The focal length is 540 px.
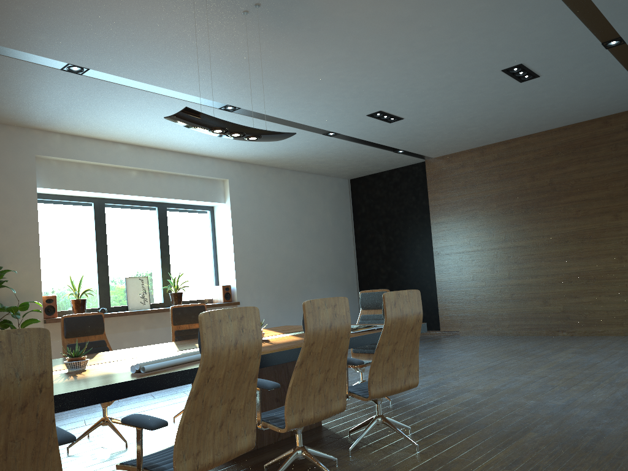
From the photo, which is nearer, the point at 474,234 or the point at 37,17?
the point at 37,17

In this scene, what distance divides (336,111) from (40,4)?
13.9ft

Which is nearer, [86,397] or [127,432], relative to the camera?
[86,397]

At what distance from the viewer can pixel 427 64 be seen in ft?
21.0

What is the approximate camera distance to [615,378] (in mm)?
5688

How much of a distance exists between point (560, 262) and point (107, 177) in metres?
7.85

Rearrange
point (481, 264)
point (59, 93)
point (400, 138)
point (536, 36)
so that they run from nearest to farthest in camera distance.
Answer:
1. point (536, 36)
2. point (59, 93)
3. point (400, 138)
4. point (481, 264)

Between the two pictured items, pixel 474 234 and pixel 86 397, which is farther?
pixel 474 234

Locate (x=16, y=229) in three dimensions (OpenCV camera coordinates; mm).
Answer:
(-3999, -416, 7312)

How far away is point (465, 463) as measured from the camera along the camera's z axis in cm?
345

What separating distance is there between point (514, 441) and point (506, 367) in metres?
3.22

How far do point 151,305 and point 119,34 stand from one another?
16.9 feet

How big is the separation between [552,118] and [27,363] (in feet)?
30.1

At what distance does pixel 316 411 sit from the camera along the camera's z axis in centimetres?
324

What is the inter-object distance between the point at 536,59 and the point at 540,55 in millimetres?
120

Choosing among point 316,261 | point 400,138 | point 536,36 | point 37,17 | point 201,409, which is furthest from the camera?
point 316,261

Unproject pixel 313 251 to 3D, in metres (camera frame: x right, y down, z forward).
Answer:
(-0.01, -0.21, 11.79)

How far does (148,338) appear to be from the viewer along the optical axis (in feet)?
28.8

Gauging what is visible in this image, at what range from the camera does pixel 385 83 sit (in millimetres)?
6922

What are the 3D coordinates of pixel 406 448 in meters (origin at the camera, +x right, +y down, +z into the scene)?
(0.66, 1.34, 3.86)

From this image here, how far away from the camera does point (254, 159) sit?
10277 mm

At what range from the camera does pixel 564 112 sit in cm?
881

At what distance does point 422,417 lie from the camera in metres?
4.69
